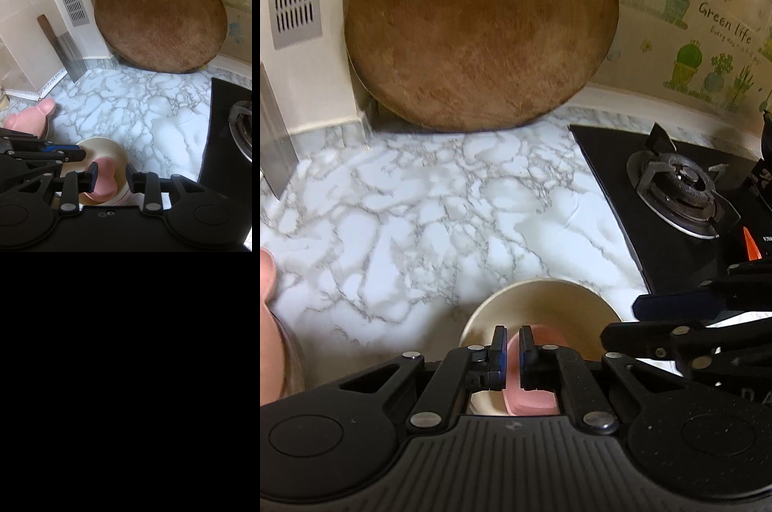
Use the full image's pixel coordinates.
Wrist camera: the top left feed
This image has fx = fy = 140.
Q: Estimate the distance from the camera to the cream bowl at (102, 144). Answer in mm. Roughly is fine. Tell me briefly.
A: Close to 233 mm.
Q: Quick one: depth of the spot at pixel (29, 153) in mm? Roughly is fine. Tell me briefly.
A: Depth: 120 mm.
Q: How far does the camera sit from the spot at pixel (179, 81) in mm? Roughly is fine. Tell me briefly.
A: The camera is 417 mm from the spot at pixel (179, 81).
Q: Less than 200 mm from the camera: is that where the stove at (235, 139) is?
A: No.
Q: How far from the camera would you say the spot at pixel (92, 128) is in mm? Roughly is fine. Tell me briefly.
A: Depth: 365 mm.
